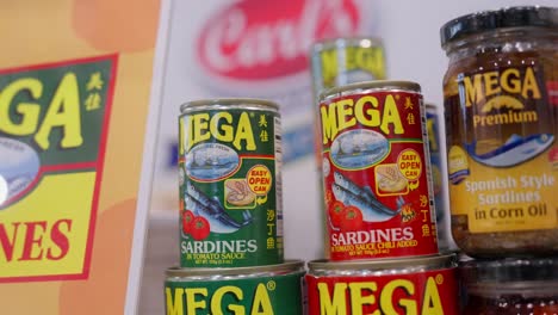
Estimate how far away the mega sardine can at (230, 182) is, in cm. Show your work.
Edge pixels: (228, 98), (231, 267)
Actual size ~ 8.6 cm
Size in the image = sqrt((231 - 228)**2 + (267 - 98)**2) = 169 px
Focal length ~ 820 px
Distance = focal length * actual size / size in the image = 820 * 8.6 / 169 = 41.7 cm
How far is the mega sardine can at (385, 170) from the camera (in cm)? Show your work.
Edge pixels: (370, 82), (383, 257)
Actual size ~ 8.6 cm
Size in the image = sqrt((383 - 370)**2 + (257 - 82)**2) = 175 px
Distance = focal length * actual size / size in the image = 820 * 8.6 / 175 = 40.3 cm
